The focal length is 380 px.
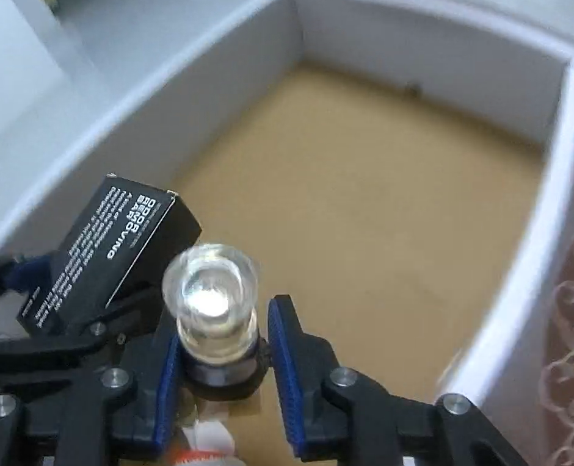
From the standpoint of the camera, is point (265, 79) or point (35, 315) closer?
point (35, 315)

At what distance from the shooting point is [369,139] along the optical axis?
0.996ft

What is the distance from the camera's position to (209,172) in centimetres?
31.9

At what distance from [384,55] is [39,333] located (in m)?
0.339

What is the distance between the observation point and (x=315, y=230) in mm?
270

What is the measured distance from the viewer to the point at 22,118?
1.761 meters

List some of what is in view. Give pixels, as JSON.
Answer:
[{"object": "clear cap", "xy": [216, 304]}]

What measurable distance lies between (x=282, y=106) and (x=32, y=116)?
208.3 cm

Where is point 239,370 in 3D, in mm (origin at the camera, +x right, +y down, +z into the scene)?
(-13, 41, 107)

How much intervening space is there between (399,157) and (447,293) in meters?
0.117

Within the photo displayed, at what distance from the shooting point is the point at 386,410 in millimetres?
72

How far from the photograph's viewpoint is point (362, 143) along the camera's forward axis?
0.303 m

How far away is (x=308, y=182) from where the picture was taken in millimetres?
294

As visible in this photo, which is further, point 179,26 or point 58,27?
point 58,27

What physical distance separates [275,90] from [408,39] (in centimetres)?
14.2

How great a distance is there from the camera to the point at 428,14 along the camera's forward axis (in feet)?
0.837

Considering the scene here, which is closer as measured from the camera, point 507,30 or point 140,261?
point 140,261

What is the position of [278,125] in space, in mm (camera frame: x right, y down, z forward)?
(-7, -97, 332)
